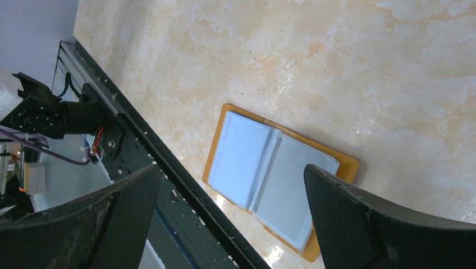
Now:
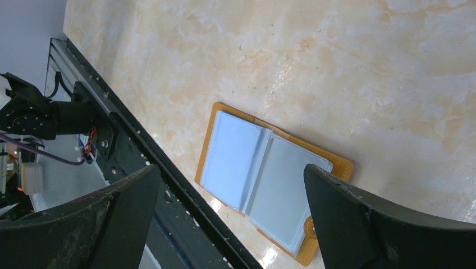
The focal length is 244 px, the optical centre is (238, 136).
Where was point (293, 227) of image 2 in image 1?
[300, 224]
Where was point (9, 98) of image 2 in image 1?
[21, 99]
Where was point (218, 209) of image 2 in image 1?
[224, 208]
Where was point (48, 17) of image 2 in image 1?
[59, 21]
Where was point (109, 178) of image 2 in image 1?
[114, 178]
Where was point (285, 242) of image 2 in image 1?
[292, 238]
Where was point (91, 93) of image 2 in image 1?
[99, 95]
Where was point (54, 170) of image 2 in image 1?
[57, 170]
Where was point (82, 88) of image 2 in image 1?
[90, 90]
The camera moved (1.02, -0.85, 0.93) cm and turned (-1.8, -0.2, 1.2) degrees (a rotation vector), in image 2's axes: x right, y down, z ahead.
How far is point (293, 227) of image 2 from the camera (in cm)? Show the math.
In image 1: (300, 224)
Lens distortion: small
Without the rotation = (300, 224) rotated by (1.8, 0.2, -1.2) degrees = (302, 214)
Shift in y = 214 − 227 = -13 px
Pixels from centre = 214 − 136 = 78 px
Depth = (focal length × move down − pixels from centre × move ahead) / shift = (244 × (-0.85) − 78 × 0.93) / (-13) = (-207.4 − 72.54) / (-13) = -279.94 / (-13) = 21.5 cm
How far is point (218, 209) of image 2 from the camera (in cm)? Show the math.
In image 1: (224, 208)
Lens distortion: small
Without the rotation = (224, 208) rotated by (1.8, 0.2, -1.2) degrees = (226, 200)
Shift in y = 200 − 209 = -9 px, too small to triangulate
Estimated depth ≈ 28.7 cm
